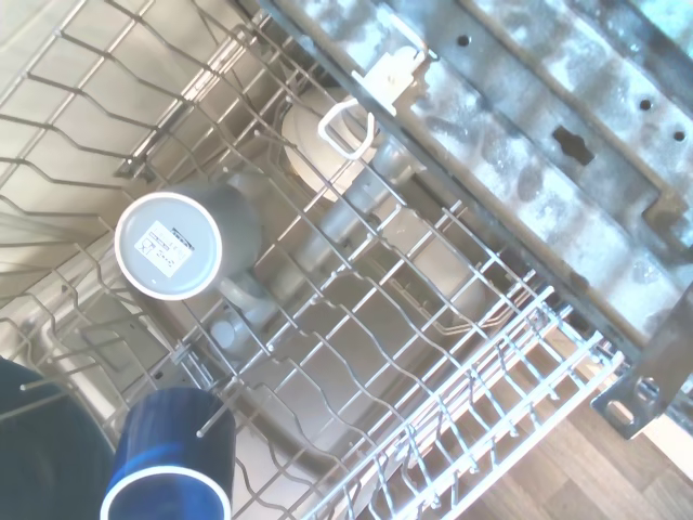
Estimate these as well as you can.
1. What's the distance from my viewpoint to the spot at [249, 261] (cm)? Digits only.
50.4
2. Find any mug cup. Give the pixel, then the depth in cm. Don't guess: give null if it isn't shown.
[174, 247], 44.8 centimetres
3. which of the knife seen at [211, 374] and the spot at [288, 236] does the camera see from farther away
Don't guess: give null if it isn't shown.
null
